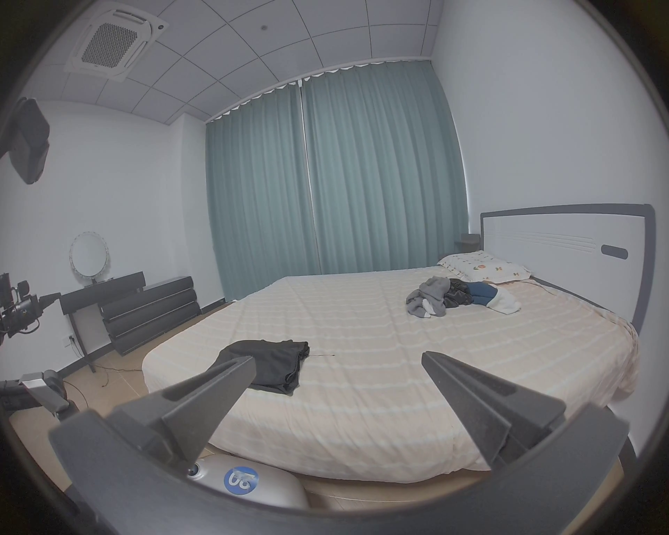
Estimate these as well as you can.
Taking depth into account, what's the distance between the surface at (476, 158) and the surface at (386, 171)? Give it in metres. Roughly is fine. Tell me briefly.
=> It comes to 0.9 m.
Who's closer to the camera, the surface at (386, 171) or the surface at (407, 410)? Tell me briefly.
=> It's the surface at (407, 410).
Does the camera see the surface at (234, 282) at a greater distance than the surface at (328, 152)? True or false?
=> True
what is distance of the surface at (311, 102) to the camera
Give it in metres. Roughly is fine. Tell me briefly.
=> The surface at (311, 102) sits about 1.7 m away.
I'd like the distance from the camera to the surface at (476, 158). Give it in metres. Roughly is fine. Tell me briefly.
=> It's about 1.2 m away.
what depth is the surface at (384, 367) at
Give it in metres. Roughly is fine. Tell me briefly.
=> It's 0.5 m away.
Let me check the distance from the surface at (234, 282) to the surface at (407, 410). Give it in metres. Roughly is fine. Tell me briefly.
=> Around 2.7 m, point to point.
